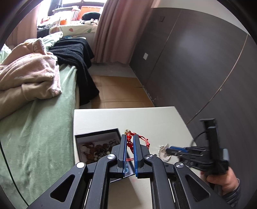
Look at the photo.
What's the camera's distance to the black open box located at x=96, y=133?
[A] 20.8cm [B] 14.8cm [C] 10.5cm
A
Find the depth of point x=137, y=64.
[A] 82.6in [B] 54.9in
B
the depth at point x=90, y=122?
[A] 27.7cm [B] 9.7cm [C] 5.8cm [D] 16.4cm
A
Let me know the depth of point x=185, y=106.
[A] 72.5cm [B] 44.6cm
A
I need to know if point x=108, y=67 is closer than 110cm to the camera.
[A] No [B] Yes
A
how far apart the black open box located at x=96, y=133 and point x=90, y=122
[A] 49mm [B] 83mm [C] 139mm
B
